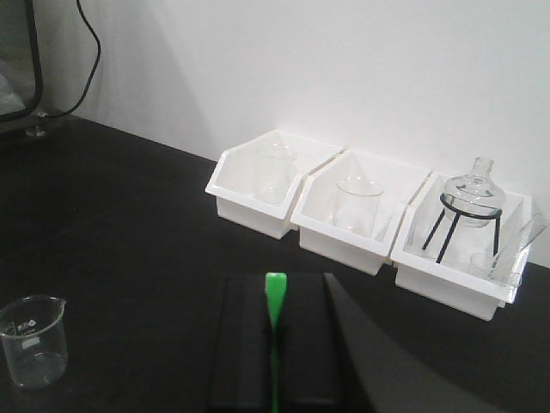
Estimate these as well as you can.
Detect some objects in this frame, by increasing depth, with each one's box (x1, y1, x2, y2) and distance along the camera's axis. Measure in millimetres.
clear glass beaker: [0, 295, 68, 389]; 434 mm
white plastic bin: [391, 172, 532, 321]; 570 mm
clear glass flask: [444, 157, 505, 228]; 572 mm
black metal tripod stand: [422, 194, 502, 263]; 573 mm
white plastic bin: [291, 151, 430, 275]; 661 mm
white plastic bin: [205, 130, 344, 239]; 744 mm
clear glass beaker: [254, 138, 296, 204]; 830 mm

